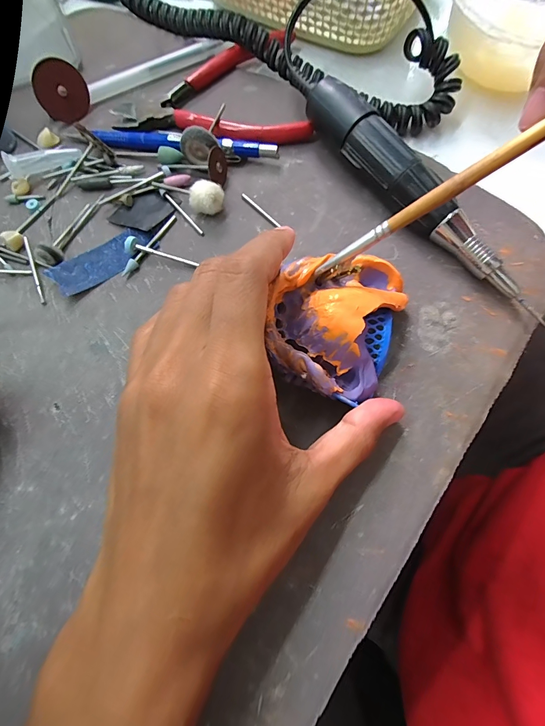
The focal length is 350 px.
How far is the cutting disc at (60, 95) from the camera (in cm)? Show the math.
Opposite edges: (60, 58), (60, 122)
Real size across the view ~ 4.0 cm
Size in pixels = 122 - 58 = 64 px
Distance = focal length * real size / size in pixels = 350 * 4.0 / 64 = 21.9 cm
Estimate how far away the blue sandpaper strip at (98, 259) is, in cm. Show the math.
Opposite edges: (53, 282), (152, 233)
Real size across the view ~ 6.2 cm
Size in pixels = sqrt((152 - 53)**2 + (282 - 233)**2) = 110 px
Distance = focal length * real size / size in pixels = 350 * 6.2 / 110 = 19.7 cm
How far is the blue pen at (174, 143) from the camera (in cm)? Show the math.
Opposite edges: (97, 138), (277, 149)
Real size across the view ~ 11.1 cm
Size in pixels = sqrt((277 - 97)**2 + (149 - 138)**2) = 180 px
Distance = focal length * real size / size in pixels = 350 * 11.1 / 180 = 21.6 cm
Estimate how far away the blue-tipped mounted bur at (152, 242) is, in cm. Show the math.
Opposite edges: (173, 214), (123, 276)
Real size across the view ~ 4.5 cm
Size in pixels = sqrt((173 - 123)**2 + (276 - 214)**2) = 80 px
Distance = focal length * real size / size in pixels = 350 * 4.5 / 80 = 19.7 cm
